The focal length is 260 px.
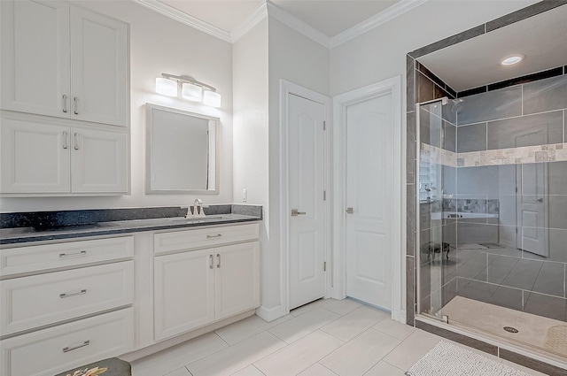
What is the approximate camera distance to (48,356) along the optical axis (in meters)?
1.49

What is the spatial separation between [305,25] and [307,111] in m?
0.88

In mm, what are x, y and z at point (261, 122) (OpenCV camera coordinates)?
(-213, -645, 2596)

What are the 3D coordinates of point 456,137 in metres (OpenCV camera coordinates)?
(2.10, -0.61, 3.20)

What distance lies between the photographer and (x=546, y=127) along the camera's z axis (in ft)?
8.87

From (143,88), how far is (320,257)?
2.43 m

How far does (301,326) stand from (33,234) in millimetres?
2068

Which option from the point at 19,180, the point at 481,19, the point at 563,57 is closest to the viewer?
the point at 19,180

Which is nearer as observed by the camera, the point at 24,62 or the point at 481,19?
the point at 24,62

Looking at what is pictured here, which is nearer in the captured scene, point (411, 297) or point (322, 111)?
point (411, 297)

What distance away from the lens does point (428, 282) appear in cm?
246

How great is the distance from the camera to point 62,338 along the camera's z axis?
1.54 m

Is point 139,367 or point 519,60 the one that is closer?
point 139,367

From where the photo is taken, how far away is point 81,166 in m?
1.79

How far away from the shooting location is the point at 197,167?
2713mm

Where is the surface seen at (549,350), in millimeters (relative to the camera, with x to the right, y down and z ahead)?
(1804, 1105, 1789)

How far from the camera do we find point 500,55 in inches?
92.0

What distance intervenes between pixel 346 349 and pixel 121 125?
2.40 m

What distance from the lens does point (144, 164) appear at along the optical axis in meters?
2.39

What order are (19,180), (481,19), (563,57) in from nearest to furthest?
(19,180)
(481,19)
(563,57)

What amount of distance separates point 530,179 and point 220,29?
3.69 metres

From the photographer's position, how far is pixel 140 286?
6.05 feet

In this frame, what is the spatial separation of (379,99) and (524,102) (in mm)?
1593
